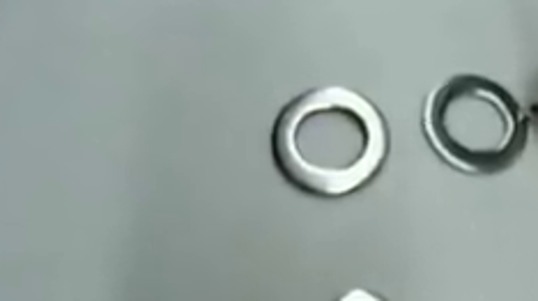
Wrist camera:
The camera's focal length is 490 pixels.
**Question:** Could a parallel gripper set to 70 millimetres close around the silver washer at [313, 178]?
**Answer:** Yep.

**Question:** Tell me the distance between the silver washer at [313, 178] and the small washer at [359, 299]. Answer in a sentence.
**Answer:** The distance from the silver washer at [313, 178] to the small washer at [359, 299] is 38 millimetres.

